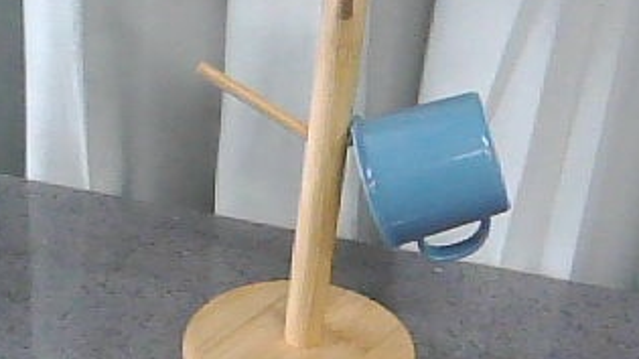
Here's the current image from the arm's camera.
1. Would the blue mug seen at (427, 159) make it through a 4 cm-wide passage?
no
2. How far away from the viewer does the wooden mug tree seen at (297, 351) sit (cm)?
roughly 55.6 cm
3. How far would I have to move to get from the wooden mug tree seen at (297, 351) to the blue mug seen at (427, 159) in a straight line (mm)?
roughly 142 mm
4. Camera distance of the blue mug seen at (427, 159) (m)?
roughly 0.490 m
